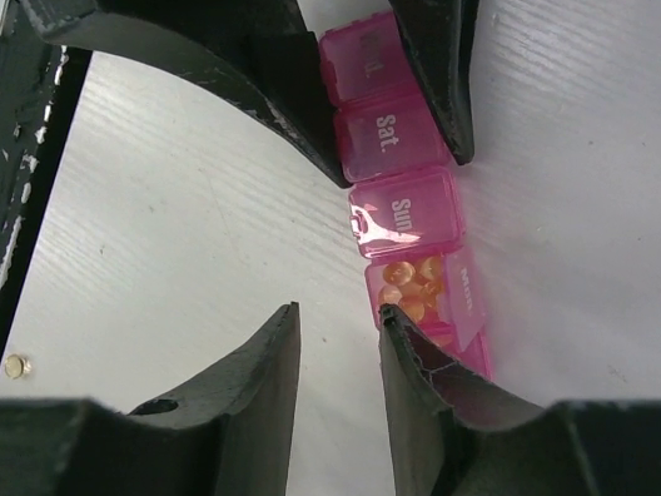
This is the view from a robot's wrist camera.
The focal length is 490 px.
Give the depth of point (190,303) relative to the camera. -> around 24.1 cm
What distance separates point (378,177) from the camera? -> around 17.8 cm
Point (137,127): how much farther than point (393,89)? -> around 7.1 cm
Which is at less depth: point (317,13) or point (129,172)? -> point (317,13)
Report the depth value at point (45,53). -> around 25.9 cm
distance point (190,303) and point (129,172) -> around 7.3 cm
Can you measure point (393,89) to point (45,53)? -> around 19.6 cm
